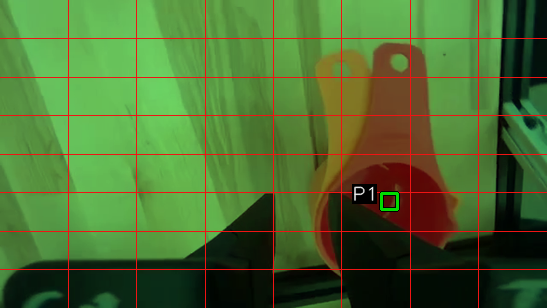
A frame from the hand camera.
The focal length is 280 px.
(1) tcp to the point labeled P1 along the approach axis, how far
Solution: 7.2 centimetres more.
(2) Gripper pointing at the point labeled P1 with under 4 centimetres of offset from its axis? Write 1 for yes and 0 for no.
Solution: 0
